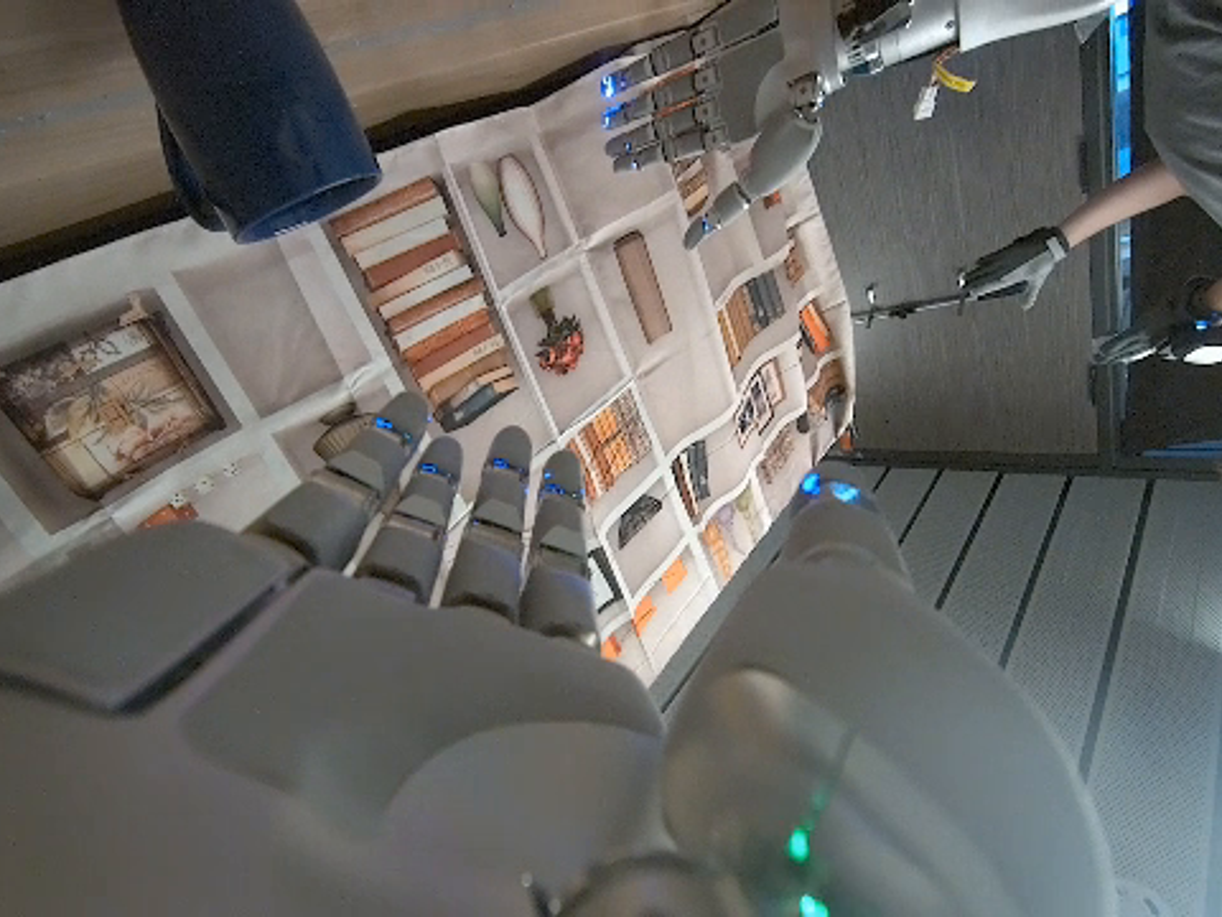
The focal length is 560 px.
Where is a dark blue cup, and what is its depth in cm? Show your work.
Pixel: (271, 161)
Opposite edges: (162, 131), (331, 68)
Size in the image = sqrt((331 - 162)^2 + (131 - 68)^2) = 180 px
Physical size ≈ 8.5 cm
Distance from the camera = focal length * physical size / size in the image = 560 * 8.5 / 180 = 26.4 cm
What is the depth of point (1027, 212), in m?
1.65
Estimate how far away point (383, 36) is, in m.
0.43
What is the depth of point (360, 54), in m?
0.44
